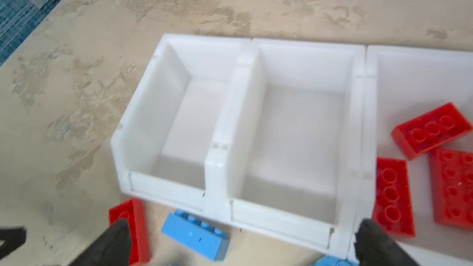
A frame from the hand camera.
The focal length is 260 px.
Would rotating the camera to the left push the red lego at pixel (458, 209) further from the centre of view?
yes

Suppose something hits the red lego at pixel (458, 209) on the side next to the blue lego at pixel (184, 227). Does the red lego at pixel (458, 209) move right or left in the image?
right

